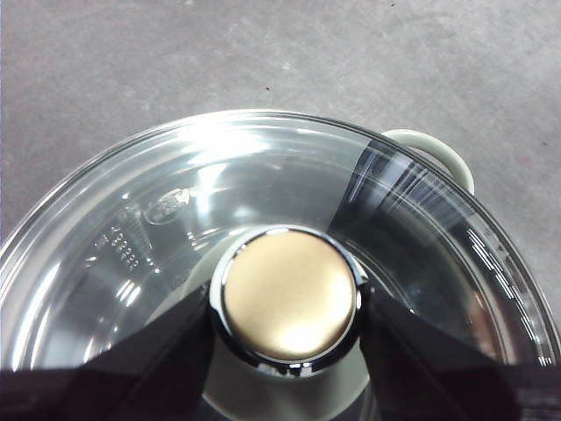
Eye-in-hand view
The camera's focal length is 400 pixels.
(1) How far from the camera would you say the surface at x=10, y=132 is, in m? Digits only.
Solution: 0.374
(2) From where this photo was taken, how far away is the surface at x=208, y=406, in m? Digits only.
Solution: 0.135
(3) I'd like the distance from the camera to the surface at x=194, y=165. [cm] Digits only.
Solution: 22.1
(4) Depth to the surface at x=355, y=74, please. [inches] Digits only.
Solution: 17.7
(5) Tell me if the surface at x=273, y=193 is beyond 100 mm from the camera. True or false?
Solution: true
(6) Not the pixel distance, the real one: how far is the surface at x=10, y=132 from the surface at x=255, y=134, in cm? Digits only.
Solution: 28.4
